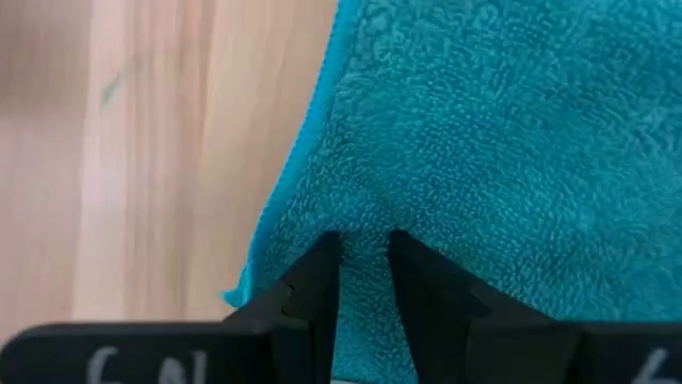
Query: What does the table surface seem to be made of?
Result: Light-colored wood
Query: How far from the camera would you say the fluffy blue towel at (513, 160) is in cm? Number only.
Result: 8.9
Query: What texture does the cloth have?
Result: Fuzzy, looped pile
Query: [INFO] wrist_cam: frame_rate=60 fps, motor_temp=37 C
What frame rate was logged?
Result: 60 fps
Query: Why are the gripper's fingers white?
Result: The gripper's fingers are actually black, not white.
